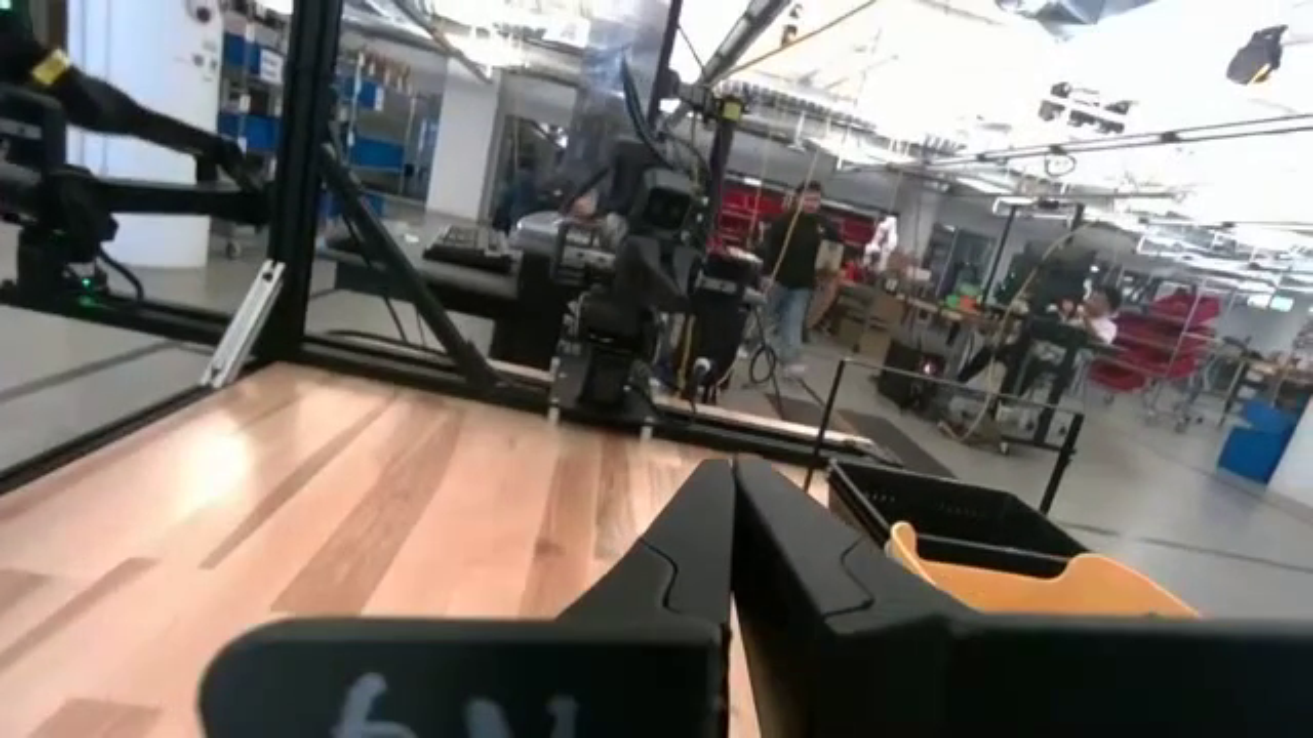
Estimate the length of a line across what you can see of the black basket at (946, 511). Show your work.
Physical span ≈ 16.7 cm
Edges: (832, 497), (1085, 549)
Span in the image = √((1085 − 832)² + (549 − 497)²) = 258 px
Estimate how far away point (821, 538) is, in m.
0.075
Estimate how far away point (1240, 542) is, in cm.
387.1
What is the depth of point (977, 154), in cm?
499.5
